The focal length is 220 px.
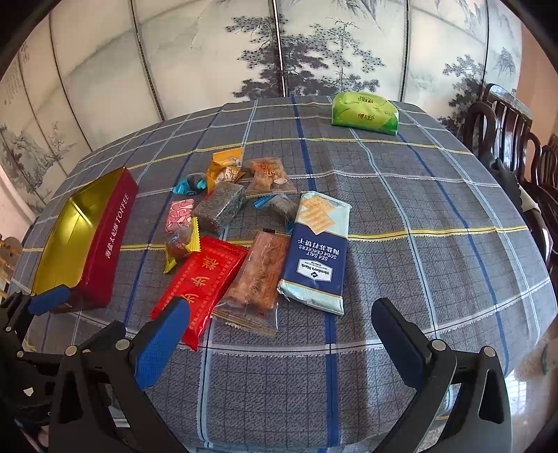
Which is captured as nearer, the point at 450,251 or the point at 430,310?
the point at 430,310

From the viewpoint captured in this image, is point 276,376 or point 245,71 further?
point 245,71

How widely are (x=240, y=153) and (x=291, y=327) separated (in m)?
0.238

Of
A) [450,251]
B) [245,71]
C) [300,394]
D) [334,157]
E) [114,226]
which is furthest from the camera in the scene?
[245,71]

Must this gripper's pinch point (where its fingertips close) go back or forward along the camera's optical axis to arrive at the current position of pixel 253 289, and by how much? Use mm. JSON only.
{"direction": "forward", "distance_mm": 46}

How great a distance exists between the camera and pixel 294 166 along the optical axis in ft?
0.996

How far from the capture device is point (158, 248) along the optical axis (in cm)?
23.2

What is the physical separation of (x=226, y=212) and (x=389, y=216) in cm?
18.7

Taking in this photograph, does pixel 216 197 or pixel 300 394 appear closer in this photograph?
pixel 300 394

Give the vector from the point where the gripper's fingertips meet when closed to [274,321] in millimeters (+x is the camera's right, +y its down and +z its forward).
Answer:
(-5, 32, 34)

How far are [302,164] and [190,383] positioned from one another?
30.6 cm

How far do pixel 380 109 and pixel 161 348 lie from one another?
0.466 m

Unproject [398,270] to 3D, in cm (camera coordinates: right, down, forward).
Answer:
(11.8, 3.4, 18.9)

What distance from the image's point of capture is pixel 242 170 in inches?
12.14

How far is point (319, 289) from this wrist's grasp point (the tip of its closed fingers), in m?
0.050

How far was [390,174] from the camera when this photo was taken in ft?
0.913

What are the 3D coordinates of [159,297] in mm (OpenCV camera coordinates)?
(-125, 64, 193)

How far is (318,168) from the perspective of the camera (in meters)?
0.294

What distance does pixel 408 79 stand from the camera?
574 millimetres

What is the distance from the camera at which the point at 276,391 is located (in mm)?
136

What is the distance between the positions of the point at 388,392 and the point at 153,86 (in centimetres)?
100.9

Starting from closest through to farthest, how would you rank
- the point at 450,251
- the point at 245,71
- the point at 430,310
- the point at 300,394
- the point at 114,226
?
the point at 300,394 < the point at 430,310 < the point at 450,251 < the point at 114,226 < the point at 245,71

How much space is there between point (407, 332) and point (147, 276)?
24.7 cm

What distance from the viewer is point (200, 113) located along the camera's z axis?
1.724 feet

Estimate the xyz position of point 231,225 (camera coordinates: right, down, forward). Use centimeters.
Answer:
(-5.5, -1.3, 24.4)

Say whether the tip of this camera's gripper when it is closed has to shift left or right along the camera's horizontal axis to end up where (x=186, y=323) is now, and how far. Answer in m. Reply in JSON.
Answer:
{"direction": "left", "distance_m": 0.048}

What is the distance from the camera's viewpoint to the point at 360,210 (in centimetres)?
24.1
